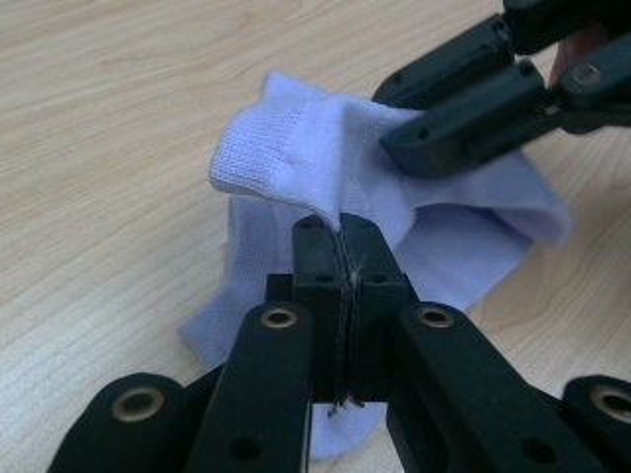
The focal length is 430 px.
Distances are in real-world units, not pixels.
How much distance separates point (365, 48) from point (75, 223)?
0.20 metres

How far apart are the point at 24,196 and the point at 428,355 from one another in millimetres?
181

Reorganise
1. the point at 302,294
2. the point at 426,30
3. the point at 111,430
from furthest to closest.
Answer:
the point at 426,30, the point at 302,294, the point at 111,430

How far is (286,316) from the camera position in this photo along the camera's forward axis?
0.235 ft

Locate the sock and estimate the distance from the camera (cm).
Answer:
(318, 166), 8.5 cm

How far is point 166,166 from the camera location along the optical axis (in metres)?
0.20

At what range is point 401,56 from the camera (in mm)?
272

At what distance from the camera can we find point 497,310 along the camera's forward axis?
18.3 cm

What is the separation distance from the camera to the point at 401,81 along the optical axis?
0.12 metres

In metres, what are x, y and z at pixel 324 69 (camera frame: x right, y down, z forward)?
(0.005, -0.098, 0.252)

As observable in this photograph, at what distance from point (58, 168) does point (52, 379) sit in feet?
0.31

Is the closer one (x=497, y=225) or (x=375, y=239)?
(x=375, y=239)

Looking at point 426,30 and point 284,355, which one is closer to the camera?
point 284,355

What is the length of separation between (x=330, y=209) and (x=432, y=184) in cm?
4.9

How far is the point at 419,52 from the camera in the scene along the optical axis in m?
0.28

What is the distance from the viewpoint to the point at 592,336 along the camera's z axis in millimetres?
184

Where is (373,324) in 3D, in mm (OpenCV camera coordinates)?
(10, 16, 77)

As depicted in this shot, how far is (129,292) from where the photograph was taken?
0.523ft
